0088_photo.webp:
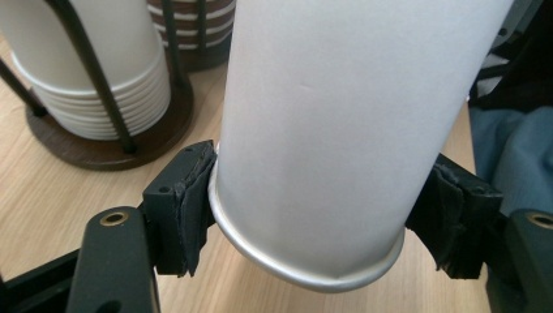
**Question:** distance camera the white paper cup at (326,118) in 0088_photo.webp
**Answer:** The white paper cup at (326,118) in 0088_photo.webp appears at a camera distance of 0.052 meters.

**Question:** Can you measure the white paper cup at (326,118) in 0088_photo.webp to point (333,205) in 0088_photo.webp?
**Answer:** Taking depth into account, the white paper cup at (326,118) in 0088_photo.webp and point (333,205) in 0088_photo.webp are 0.020 meters apart.

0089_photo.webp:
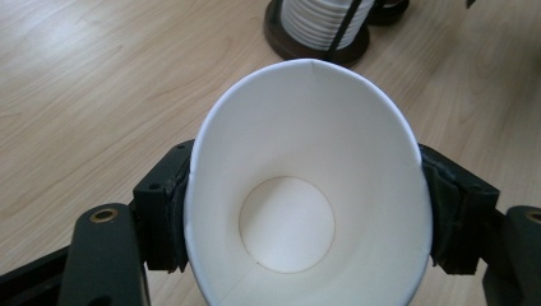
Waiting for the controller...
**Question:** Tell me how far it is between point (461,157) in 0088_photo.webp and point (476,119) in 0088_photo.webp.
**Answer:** The vector from point (461,157) in 0088_photo.webp to point (476,119) in 0088_photo.webp has a length of 0.075 meters.

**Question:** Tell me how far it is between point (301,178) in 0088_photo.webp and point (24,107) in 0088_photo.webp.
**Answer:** The Euclidean distance from point (301,178) in 0088_photo.webp to point (24,107) in 0088_photo.webp measures 0.231 meters.

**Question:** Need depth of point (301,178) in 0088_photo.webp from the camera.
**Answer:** From the lens, point (301,178) in 0088_photo.webp is about 0.059 meters away.

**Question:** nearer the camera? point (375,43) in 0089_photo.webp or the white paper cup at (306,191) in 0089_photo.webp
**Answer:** Of point (375,43) in 0089_photo.webp and the white paper cup at (306,191) in 0089_photo.webp, nearest the camera position is the white paper cup at (306,191) in 0089_photo.webp.

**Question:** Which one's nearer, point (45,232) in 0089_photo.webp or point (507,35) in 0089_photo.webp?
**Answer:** Comparing point (45,232) in 0089_photo.webp and point (507,35) in 0089_photo.webp, the smaller distance from the camera belongs to point (45,232) in 0089_photo.webp.

